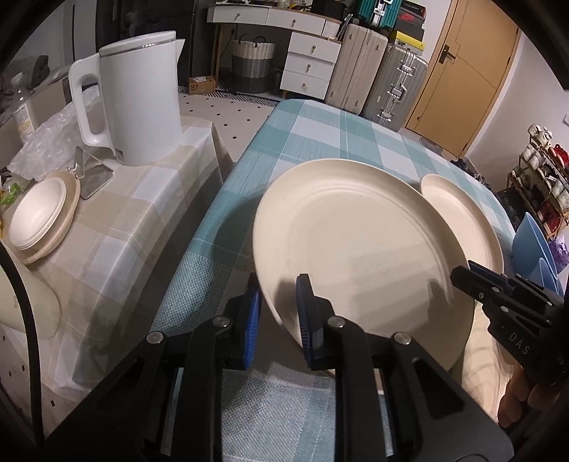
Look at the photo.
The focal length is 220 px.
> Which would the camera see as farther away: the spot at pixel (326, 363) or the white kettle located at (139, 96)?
It would be the white kettle located at (139, 96).
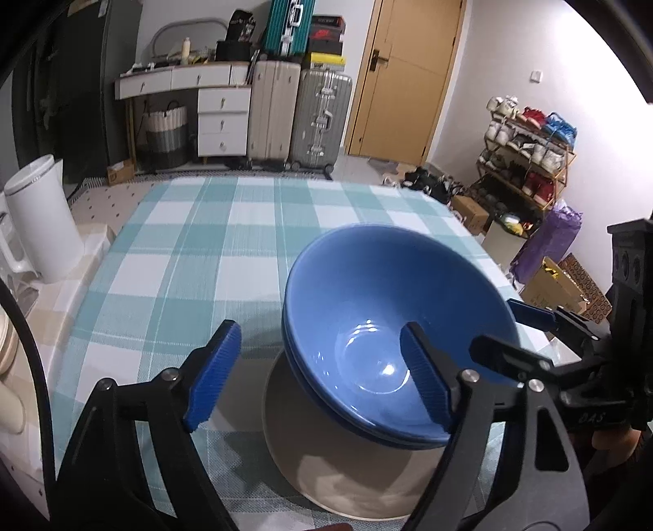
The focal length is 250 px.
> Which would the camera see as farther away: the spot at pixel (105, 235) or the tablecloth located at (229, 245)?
It would be the spot at pixel (105, 235).
